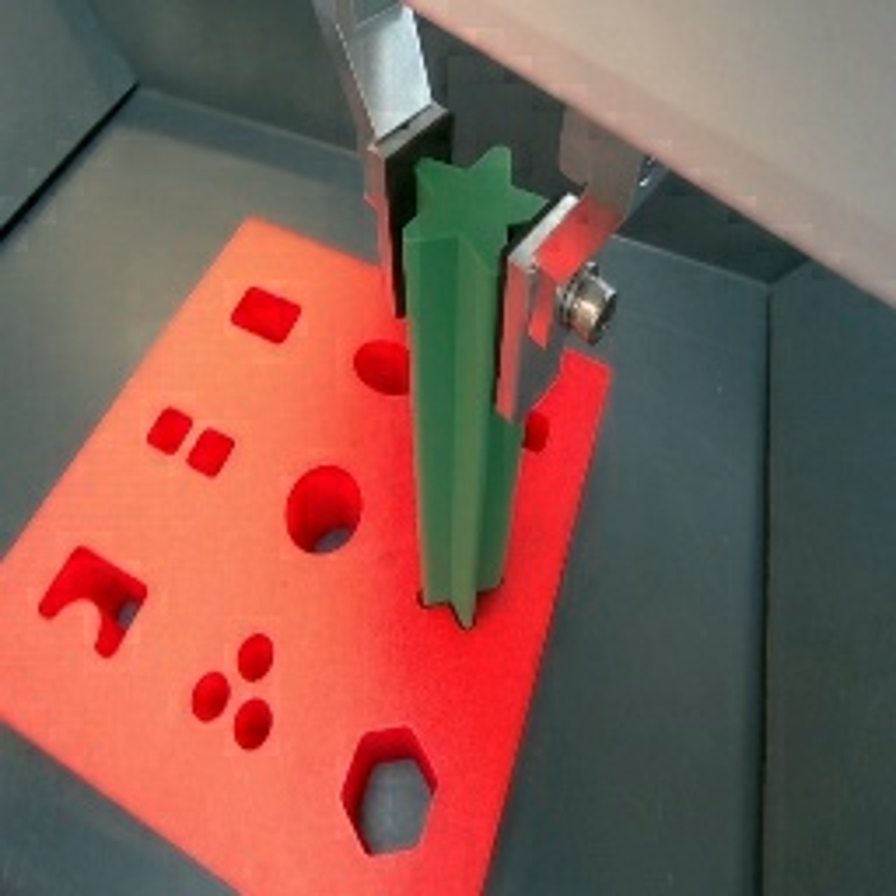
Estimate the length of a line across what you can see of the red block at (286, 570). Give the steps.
Real size ≈ 22.7 cm
Opposite edges: (67, 476), (534, 677)
Size in pixels = √((534 − 67)² + (677 − 476)²) = 508 px
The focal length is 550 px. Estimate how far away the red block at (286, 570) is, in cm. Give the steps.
Depth = focal length × real size ÷ size in pixels = 550 × 22.7 ÷ 508 = 24.6 cm
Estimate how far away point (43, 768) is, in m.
0.250
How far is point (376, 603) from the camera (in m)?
0.236
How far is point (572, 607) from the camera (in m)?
0.289
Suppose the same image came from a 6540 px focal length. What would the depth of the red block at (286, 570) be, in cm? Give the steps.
Depth = focal length × real size ÷ size in pixels = 6540 × 22.7 ÷ 508 = 292.2 cm
